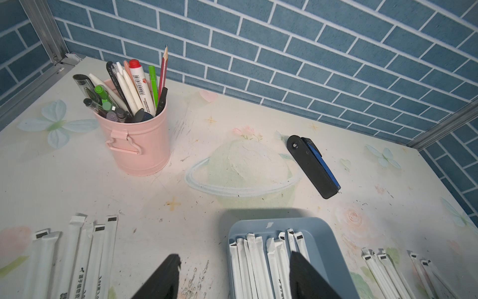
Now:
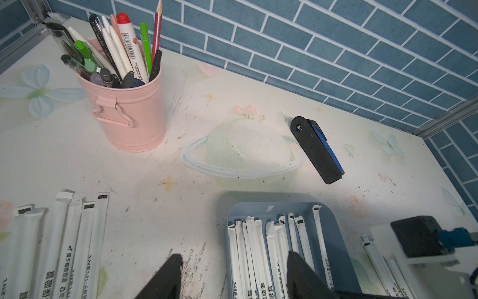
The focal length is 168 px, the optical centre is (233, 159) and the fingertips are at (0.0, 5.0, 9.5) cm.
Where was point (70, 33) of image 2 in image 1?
[91, 80]
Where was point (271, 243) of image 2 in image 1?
[272, 260]
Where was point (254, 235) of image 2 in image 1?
[255, 252]
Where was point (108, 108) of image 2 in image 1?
[120, 139]
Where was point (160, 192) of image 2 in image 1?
[165, 213]
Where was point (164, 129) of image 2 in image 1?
[169, 153]
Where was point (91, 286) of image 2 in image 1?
out of view
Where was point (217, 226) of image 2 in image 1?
[219, 244]
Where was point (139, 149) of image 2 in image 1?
[146, 173]
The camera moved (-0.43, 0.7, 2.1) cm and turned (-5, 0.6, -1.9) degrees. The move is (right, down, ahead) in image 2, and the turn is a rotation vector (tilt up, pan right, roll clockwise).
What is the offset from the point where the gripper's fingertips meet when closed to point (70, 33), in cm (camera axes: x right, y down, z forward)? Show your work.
Match in image 1: (91, 80)
Lens distortion: small
With the camera's turn undone = (91, 80) rotated by (5, -0.6, 1.9) degrees = (84, 55)
Disparity in y = 55 - 33 = 22 px
Pixels from centre = 55 - 159 = -104 px
Depth = (focal length * move down - pixels from centre * move ahead) / disparity = (168 * 0.7 - (-104) * 2.1) / 22 = (117.6 - (-218.4)) / 22 = 336 / 22 = 15.3 cm
Right of the camera ≈ -14.8 cm
Down from the camera ≈ -10.8 cm
Offset = (right, down, depth) - fingertips = (-14.8, -10.8, 15.3) - (0.0, 5.0, 9.5) = (-14.8, -15.8, 5.8) cm
Between the fingers? no
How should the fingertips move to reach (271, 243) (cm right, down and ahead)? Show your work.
Match in image 1: (272, 260)
Lens distortion: small
With the camera's turn undone = (272, 260) rotated by (5, -0.6, 1.9) degrees = (265, 242)
Disparity in x = 265 - 271 = -6 px, too small to triangulate
Estimated depth ≈ 26.0 cm
Right of the camera ≈ 5.9 cm
Down from the camera ≈ 12.2 cm
Offset = (right, down, depth) - fingertips = (5.9, 12.2, 26.0) - (0.0, 5.0, 9.5) = (5.9, 7.2, 16.5) cm
Between the fingers? no
